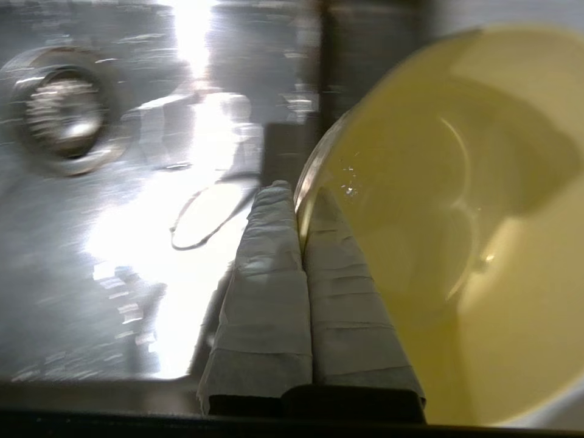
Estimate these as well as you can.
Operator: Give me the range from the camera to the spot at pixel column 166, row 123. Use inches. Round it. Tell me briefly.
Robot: The depth of the spot at pixel column 166, row 123 is 14 inches.
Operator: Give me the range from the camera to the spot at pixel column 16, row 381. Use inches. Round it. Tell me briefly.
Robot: The depth of the spot at pixel column 16, row 381 is 14 inches.
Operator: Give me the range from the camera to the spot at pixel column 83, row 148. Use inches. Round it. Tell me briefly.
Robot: The depth of the spot at pixel column 83, row 148 is 14 inches.
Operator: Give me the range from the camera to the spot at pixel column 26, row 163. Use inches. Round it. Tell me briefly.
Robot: The depth of the spot at pixel column 26, row 163 is 14 inches.
